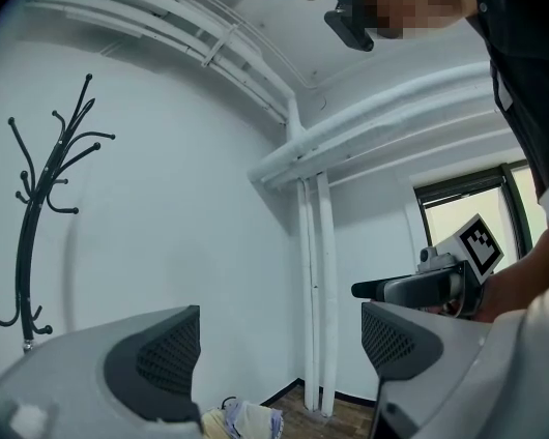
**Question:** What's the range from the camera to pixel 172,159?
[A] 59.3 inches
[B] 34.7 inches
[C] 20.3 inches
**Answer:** B

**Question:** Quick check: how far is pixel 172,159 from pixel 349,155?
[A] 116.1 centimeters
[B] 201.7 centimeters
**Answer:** A

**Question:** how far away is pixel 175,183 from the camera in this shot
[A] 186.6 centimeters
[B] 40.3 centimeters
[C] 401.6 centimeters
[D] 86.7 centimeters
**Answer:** D

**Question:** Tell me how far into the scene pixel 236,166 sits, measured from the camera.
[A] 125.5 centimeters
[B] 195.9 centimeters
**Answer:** A

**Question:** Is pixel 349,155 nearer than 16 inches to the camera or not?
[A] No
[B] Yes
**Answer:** A

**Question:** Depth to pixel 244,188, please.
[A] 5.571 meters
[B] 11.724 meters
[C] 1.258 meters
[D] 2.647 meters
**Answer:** C

